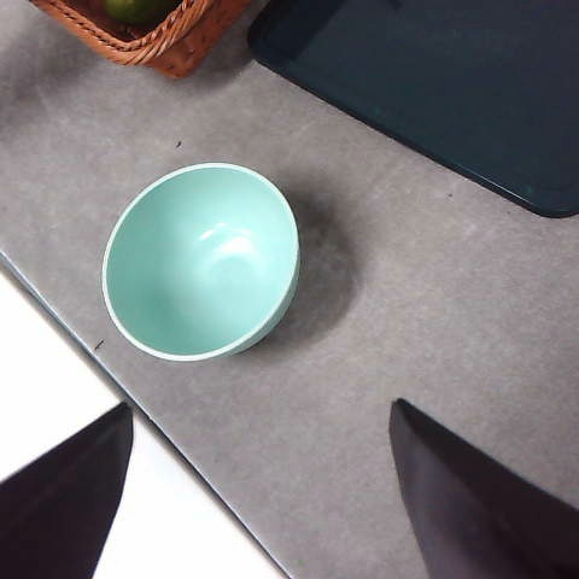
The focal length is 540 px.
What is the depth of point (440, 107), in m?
0.345
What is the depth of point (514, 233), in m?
0.312
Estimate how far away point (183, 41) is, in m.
0.380
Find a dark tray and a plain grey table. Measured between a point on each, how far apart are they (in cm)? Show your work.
Dark tray: pixel (491, 85), depth ~ 33.9 cm
Plain grey table: pixel (433, 363), depth ~ 30.5 cm
Gap across the image ~ 17.5 cm
Depth gap = 33.9 - 30.5 = 3.4 cm
Distance = sqrt(gap across the image**2 + depth gap**2) = sqrt(17.5**2 + 3.4**2) = 17.8 cm
